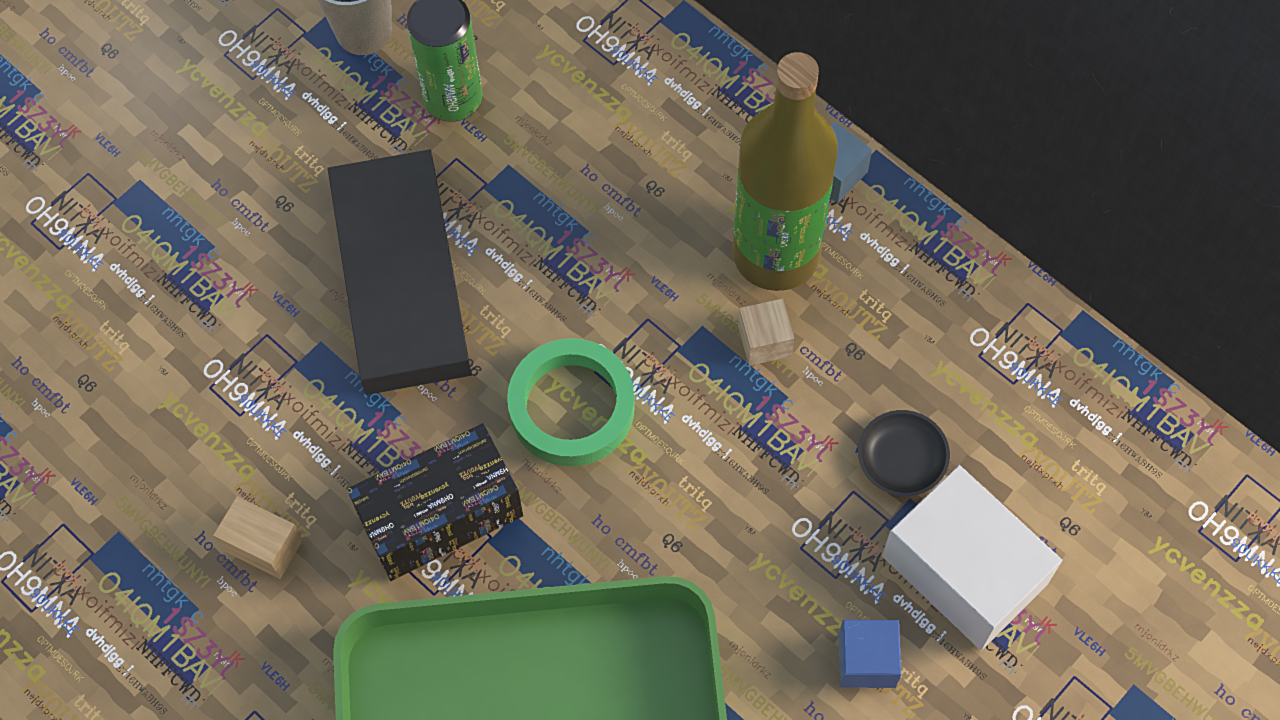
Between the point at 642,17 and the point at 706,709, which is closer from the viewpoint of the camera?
the point at 706,709

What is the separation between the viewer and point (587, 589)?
5.244ft

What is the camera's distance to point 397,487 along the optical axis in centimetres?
161.1

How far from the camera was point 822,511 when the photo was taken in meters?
1.670

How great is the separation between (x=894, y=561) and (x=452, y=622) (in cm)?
35.7

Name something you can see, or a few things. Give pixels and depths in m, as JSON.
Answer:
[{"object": "block", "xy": [869, 654], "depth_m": 1.579}]

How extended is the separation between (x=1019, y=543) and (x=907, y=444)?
0.145 metres

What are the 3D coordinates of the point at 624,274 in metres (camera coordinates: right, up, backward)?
(-0.013, 0.073, -1.754)

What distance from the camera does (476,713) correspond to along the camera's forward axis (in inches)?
63.20

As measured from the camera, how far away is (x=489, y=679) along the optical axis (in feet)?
5.301

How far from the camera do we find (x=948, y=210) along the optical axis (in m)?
1.775

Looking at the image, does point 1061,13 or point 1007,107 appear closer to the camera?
point 1061,13

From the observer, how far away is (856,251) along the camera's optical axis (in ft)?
5.776

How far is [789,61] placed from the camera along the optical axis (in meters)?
1.487

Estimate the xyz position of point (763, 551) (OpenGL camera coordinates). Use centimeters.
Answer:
(10.0, -15.5, -165.7)

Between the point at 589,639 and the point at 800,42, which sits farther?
the point at 800,42

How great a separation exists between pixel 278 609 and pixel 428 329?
0.851ft

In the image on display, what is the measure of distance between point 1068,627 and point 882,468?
19.5 cm
